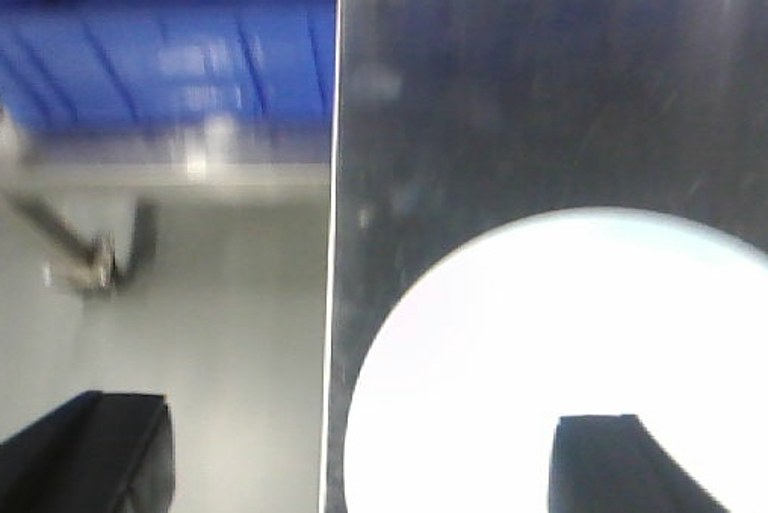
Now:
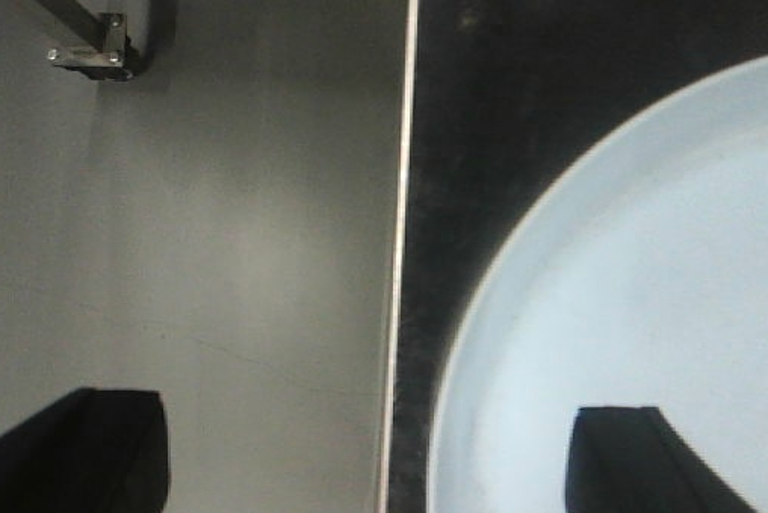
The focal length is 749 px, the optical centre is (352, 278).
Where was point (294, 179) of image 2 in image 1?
[258, 376]
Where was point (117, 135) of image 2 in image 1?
[98, 343]
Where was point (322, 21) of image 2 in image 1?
[283, 243]
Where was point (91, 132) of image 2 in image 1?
[75, 341]
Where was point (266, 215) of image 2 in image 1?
[233, 410]
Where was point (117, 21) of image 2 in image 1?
[104, 243]
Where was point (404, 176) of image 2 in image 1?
[327, 309]
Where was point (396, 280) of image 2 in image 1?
[324, 370]
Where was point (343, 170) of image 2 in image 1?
[303, 367]
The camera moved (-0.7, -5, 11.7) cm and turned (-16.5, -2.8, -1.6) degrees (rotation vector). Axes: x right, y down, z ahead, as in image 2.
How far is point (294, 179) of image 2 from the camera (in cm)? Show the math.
Match in image 1: (258, 376)
Lens distortion: small
Without the rotation = (258, 376) rotated by (16.5, 2.8, 1.6) degrees = (295, 157)
Disparity in y = 157 - 179 = -22 px
Pixels from centre = 157 - 278 = -121 px
Depth = (focal length * move down - pixels from centre * move ahead) / disparity = (749 * (-5) - (-121) * 11.7) / (-22) = (-3745 - (-1415.7)) / (-22) = -2329.3 / (-22) = 105.9 cm
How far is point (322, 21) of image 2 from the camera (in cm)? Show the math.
Match in image 1: (283, 243)
Lens distortion: small
Without the rotation = (283, 243) rotated by (16.5, 2.8, 1.6) degrees = (321, 16)
Disparity in y = 16 - 21 = -5 px, too small to triangulate
Estimated depth: about 106.9 cm
